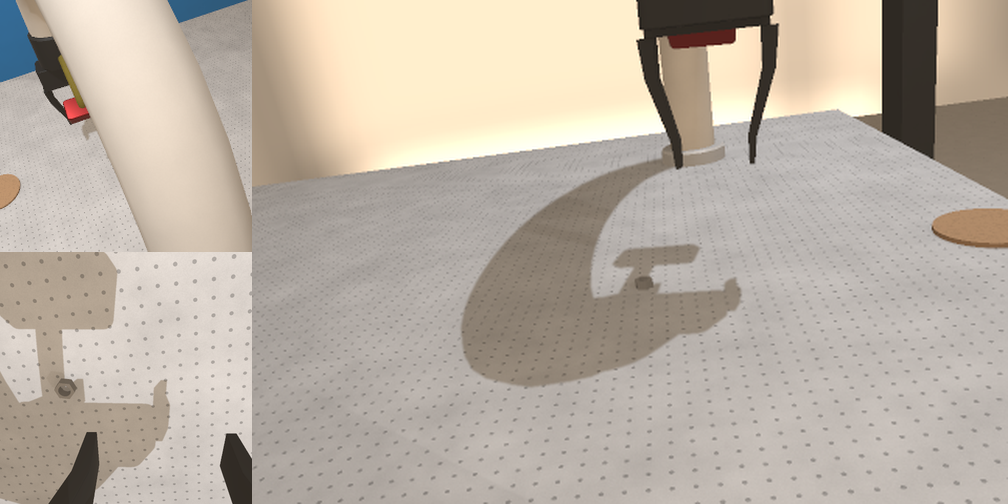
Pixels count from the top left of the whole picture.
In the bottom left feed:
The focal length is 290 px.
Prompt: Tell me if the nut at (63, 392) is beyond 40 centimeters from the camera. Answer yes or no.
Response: No.

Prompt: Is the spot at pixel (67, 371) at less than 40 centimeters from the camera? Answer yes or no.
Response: Yes.

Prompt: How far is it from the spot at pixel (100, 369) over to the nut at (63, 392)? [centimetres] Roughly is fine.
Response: 3 centimeters.

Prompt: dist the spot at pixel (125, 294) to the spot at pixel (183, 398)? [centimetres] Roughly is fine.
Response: 9 centimeters.

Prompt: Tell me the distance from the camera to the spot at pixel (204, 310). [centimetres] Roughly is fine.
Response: 18 centimeters.

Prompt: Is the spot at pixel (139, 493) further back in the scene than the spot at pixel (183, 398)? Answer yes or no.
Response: Yes.

